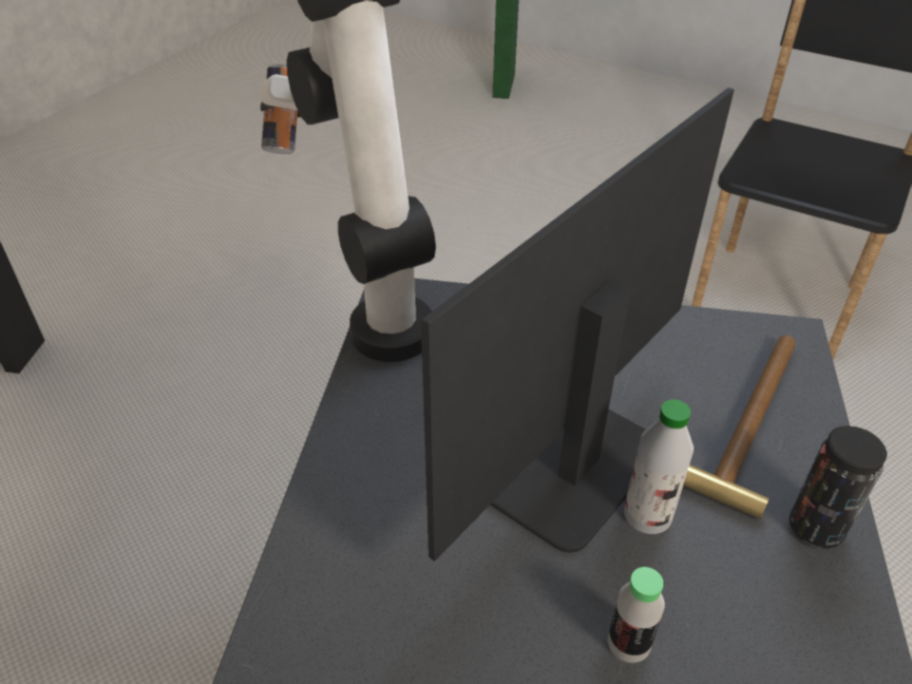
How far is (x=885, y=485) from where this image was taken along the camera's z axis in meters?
1.961

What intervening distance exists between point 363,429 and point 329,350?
49.38 inches

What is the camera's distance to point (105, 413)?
6.964 feet

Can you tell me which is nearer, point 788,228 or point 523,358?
point 523,358

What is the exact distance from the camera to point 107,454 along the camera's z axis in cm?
202.2

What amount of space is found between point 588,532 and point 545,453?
12.4 cm

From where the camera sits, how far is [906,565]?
1.800 meters

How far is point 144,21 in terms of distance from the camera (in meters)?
3.570

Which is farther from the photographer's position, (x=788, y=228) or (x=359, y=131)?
(x=788, y=228)

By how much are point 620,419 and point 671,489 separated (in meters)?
0.185

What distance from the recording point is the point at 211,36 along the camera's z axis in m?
3.919

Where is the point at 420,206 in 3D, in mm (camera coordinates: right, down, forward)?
(-47, -177, 1076)

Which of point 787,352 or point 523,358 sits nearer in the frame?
point 523,358

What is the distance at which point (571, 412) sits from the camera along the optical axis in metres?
0.926

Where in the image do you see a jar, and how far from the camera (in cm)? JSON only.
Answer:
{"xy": [837, 486], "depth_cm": 87.1}

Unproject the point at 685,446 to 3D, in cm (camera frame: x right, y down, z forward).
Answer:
(24.3, 11.1, 87.2)

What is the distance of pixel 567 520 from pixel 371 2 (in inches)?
24.71

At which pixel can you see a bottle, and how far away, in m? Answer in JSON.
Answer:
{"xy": [636, 616], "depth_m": 0.788}

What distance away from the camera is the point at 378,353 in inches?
45.55
